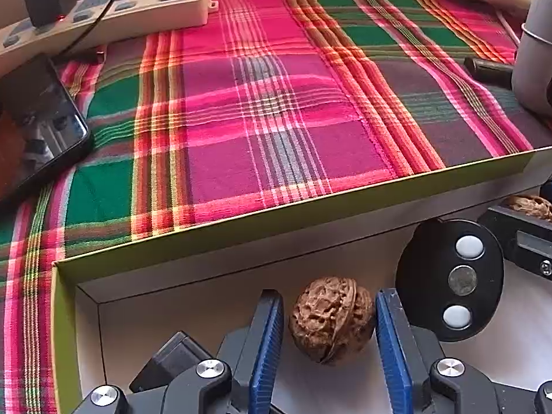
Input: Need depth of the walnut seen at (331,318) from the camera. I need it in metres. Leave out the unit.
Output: 0.107
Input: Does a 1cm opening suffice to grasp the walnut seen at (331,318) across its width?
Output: No
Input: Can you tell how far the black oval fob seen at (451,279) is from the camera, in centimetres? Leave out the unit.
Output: 12.3
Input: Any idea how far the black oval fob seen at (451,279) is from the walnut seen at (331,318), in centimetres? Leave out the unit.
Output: 4.7
